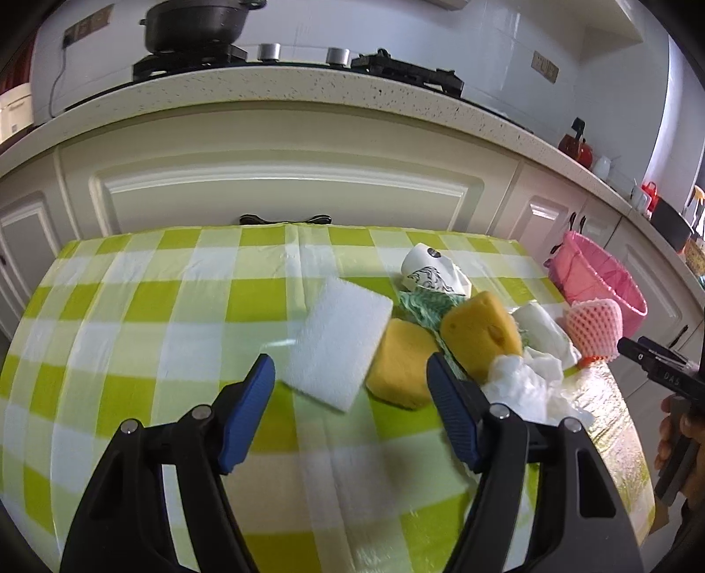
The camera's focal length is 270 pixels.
The spot at (x=456, y=258) sits 36 cm from the camera.
As far as I can tell, the spot at (x=360, y=92) is 24 cm from the camera.
For the spot at (x=577, y=348) versus the spot at (x=309, y=371), the deeper object is the spot at (x=577, y=348).
The image puts the spot at (x=374, y=267) at a depth of 31 cm.
The spot at (x=452, y=410) is at a depth of 9 cm.
Looking through the camera, the spot at (x=220, y=139) is about 26 cm away.
